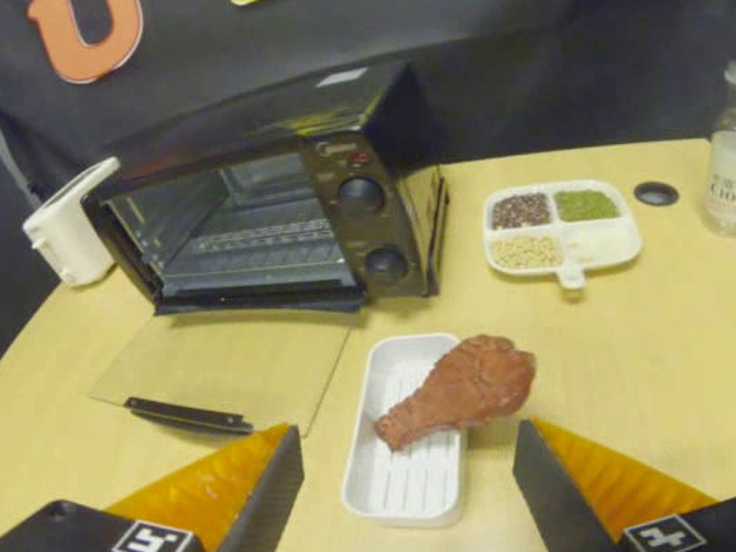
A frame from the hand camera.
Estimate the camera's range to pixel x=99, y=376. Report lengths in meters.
0.462 meters
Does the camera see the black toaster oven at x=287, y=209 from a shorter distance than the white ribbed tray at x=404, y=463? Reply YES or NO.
NO
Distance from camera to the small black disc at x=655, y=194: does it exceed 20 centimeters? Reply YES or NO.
YES
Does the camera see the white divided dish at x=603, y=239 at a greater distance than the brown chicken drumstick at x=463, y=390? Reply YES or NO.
YES
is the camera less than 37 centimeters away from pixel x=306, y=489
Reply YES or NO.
YES
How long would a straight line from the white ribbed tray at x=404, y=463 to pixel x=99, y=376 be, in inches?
15.6 inches
